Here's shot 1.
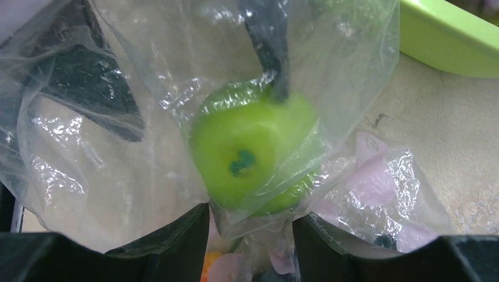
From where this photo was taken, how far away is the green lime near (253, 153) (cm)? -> around 11.1 cm
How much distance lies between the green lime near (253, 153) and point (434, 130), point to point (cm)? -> around 14.9 cm
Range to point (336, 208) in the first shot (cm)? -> around 17.0 cm
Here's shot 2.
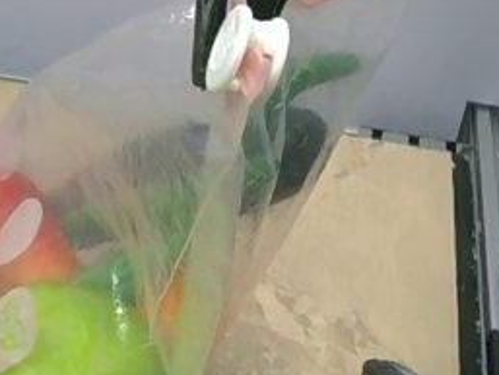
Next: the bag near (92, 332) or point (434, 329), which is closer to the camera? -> the bag near (92, 332)
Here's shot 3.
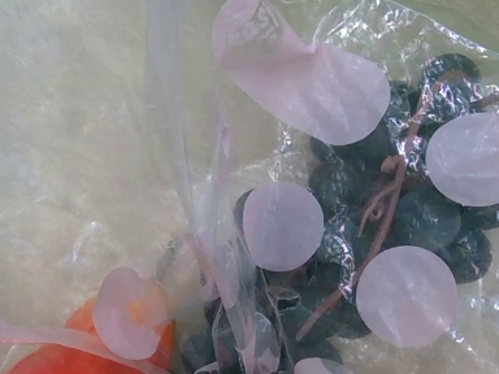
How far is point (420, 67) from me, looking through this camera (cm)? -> around 16.4 cm
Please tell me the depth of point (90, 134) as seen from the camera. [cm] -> around 20.3 cm
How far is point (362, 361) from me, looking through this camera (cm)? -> around 14.4 cm
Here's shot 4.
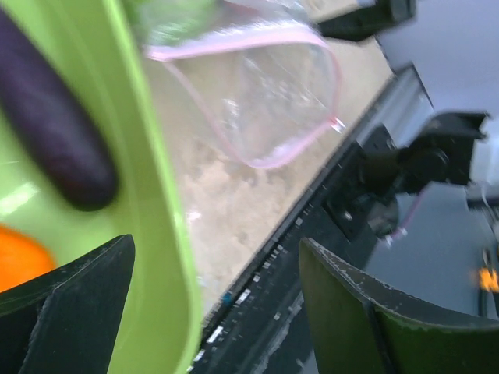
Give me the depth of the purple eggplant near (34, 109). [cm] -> around 20.3 cm
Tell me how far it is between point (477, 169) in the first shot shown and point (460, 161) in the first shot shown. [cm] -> around 1.3 cm
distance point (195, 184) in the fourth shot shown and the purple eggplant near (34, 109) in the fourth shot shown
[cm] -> around 15.2 cm
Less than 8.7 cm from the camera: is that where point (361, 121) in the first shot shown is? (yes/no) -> no
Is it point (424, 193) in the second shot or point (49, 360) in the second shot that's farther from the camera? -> point (424, 193) in the second shot
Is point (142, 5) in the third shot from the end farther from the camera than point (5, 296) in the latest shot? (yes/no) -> yes
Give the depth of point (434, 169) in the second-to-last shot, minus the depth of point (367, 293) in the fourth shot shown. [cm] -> 5.9 cm
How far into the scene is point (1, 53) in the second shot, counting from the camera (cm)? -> around 76.7 cm
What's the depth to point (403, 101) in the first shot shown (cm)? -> around 18.3 cm
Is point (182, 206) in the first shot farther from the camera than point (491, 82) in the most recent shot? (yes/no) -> no
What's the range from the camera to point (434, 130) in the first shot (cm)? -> around 18.2 cm
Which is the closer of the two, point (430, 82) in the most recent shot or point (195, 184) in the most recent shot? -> point (195, 184) in the most recent shot
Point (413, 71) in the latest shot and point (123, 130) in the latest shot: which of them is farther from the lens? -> point (413, 71) in the latest shot
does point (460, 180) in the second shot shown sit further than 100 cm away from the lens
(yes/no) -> no
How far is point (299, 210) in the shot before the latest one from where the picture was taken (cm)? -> around 15.8 cm
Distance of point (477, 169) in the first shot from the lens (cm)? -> around 18.1 cm
